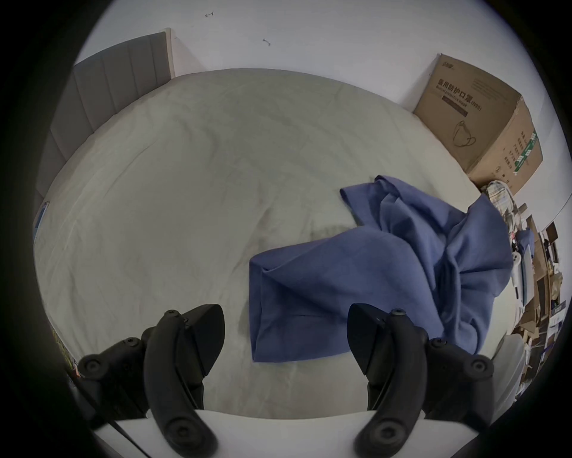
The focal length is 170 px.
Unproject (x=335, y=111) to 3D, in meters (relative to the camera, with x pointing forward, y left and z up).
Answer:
(0.337, -0.119, 0.290)

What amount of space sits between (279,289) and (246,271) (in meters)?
0.031

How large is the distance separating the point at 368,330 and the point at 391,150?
34.4 cm

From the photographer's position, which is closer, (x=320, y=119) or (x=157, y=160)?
(x=157, y=160)

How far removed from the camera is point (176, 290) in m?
0.117

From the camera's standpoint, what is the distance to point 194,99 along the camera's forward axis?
0.316 meters

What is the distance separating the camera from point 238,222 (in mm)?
156

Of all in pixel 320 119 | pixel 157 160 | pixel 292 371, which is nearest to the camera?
pixel 292 371

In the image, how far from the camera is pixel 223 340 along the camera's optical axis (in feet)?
0.318

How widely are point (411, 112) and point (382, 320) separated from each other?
115.4cm

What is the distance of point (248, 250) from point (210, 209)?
6.0 centimetres

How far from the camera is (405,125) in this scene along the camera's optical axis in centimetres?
42.1

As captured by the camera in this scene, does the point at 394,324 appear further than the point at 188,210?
No

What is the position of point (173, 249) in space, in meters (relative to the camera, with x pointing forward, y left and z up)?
(0.134, 0.104, -0.018)

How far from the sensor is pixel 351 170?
21.9 cm

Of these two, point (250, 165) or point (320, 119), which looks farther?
point (320, 119)

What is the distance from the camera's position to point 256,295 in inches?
4.98

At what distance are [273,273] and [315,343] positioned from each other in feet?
0.218

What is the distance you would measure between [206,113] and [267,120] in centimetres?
13.9

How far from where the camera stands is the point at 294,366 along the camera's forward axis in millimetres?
103

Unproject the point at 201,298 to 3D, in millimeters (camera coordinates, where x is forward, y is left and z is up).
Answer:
(118, 68, -55)

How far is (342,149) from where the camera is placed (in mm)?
244

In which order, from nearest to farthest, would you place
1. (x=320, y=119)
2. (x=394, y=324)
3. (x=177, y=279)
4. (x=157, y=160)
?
(x=394, y=324)
(x=177, y=279)
(x=157, y=160)
(x=320, y=119)
